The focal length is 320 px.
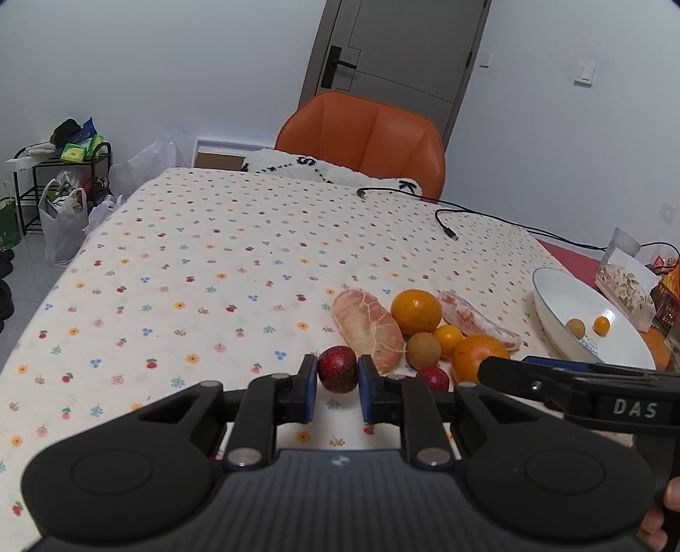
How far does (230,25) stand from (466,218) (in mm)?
1469

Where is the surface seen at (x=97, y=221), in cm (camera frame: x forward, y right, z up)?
(108.2, -103.3, 24.4)

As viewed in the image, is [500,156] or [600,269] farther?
[500,156]

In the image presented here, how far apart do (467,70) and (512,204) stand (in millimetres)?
893

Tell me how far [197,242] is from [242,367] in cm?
14.9

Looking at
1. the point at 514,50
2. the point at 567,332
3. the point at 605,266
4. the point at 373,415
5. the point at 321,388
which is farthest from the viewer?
the point at 514,50

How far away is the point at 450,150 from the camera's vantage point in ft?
5.548

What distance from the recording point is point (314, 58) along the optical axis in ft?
4.370

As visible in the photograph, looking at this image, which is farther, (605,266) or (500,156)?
(500,156)

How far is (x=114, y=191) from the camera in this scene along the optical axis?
1257mm

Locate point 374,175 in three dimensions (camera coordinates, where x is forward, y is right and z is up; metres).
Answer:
(0.893, 0.098, 0.288)

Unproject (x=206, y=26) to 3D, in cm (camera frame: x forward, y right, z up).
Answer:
(111.8, -64.6, 122.1)

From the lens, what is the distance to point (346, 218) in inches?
16.04

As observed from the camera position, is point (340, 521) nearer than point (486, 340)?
Yes

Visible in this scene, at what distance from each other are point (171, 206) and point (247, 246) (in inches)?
4.67

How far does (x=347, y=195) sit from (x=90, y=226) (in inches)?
48.58

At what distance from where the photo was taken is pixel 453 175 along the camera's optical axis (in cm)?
165.5

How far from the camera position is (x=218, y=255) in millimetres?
267

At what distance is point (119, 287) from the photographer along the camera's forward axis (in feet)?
0.655

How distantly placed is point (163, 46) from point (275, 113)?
72.4cm

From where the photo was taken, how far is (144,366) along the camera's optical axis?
15.6 cm

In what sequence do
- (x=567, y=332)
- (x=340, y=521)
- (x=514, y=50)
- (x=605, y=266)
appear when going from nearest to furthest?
1. (x=340, y=521)
2. (x=567, y=332)
3. (x=605, y=266)
4. (x=514, y=50)

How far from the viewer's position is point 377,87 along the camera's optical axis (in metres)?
1.477
